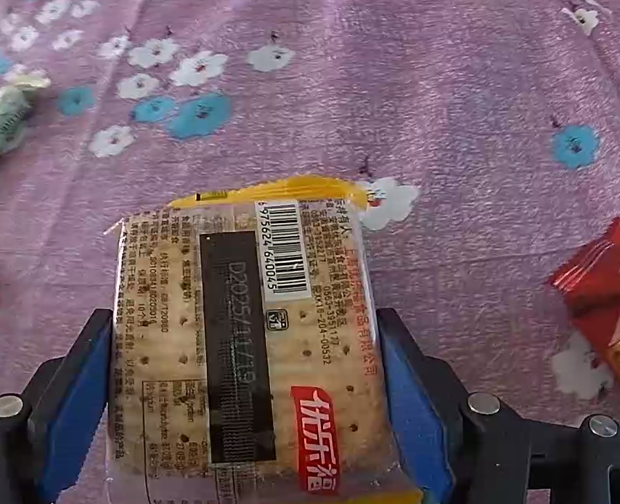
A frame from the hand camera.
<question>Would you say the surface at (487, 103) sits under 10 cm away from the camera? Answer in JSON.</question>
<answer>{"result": false}</answer>
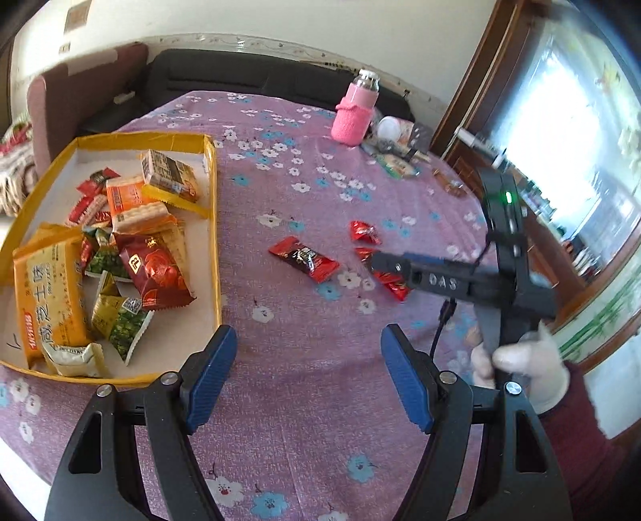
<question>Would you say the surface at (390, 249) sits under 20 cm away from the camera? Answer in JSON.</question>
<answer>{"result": false}</answer>
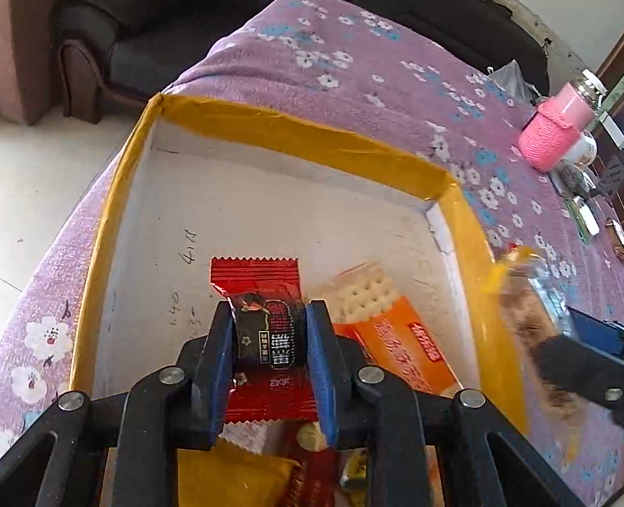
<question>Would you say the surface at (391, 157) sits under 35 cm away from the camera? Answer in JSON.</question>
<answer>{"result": true}</answer>
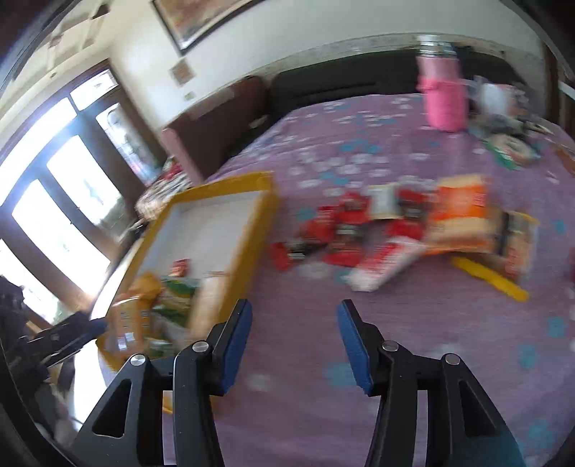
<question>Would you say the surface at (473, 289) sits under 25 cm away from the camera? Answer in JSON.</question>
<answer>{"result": true}</answer>
